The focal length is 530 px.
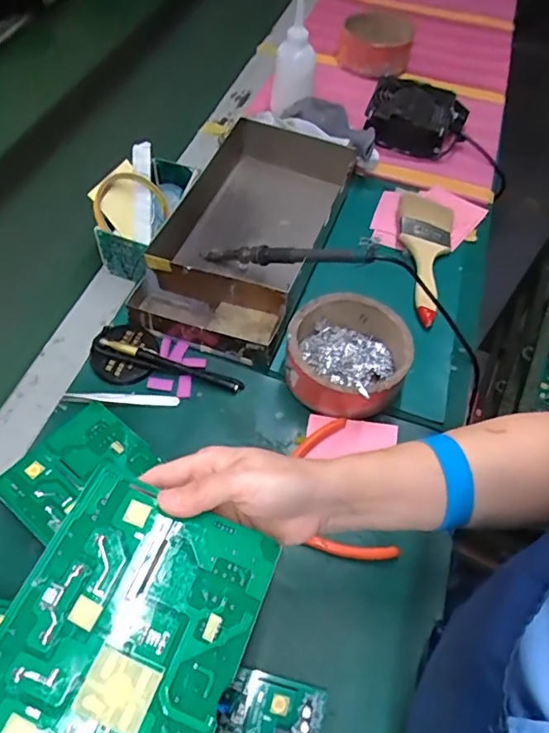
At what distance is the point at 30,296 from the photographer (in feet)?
1.919

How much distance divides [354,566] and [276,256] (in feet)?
1.063

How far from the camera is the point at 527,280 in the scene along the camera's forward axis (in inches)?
48.09

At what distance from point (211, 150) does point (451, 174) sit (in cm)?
35.3

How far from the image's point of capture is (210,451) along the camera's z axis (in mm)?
314

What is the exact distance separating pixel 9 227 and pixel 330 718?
1.881 feet

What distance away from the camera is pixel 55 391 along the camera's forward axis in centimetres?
52.7

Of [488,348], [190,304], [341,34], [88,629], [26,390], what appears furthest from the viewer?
[488,348]

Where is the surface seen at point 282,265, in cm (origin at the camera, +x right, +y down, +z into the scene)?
(0.9, -11.2, 58.8)

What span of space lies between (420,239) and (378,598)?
0.426 m

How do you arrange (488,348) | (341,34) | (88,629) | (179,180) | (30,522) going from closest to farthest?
(88,629) < (30,522) < (179,180) < (341,34) < (488,348)

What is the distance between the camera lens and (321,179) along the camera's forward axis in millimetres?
718

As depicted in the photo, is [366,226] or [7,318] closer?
[7,318]

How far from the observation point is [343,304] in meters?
0.554

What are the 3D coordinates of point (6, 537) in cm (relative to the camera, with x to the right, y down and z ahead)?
(-22.7, 14.5, 44.7)

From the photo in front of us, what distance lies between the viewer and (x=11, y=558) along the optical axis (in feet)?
1.425

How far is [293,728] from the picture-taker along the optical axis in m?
0.378

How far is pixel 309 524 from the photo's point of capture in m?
0.310

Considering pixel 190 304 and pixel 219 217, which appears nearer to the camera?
pixel 190 304

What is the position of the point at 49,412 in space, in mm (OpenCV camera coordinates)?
(-221, 45, 518)

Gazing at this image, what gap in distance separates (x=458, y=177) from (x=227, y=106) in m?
0.367

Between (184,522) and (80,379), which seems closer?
(184,522)

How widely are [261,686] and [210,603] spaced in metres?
0.169
